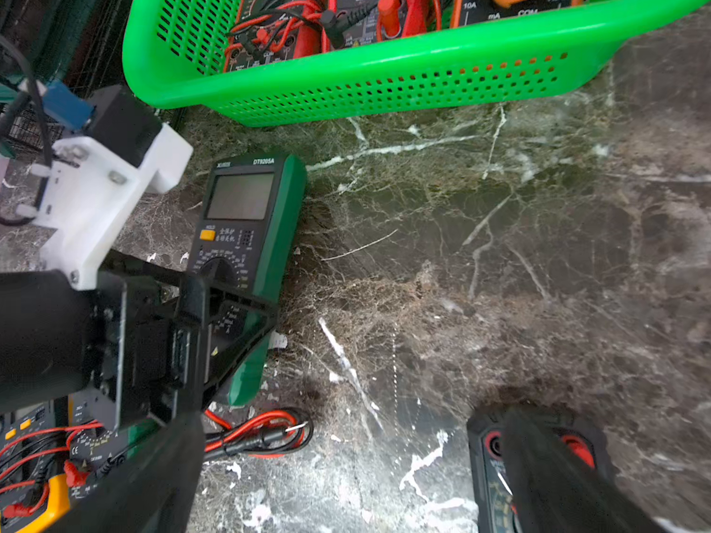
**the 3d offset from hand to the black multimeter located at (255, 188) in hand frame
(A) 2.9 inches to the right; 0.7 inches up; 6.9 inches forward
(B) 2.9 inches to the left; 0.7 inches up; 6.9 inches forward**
B

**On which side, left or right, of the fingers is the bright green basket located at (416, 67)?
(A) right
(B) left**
A

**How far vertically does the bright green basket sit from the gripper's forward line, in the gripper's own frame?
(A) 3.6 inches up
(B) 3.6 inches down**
A

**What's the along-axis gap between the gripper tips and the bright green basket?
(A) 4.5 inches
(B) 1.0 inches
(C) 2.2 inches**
A

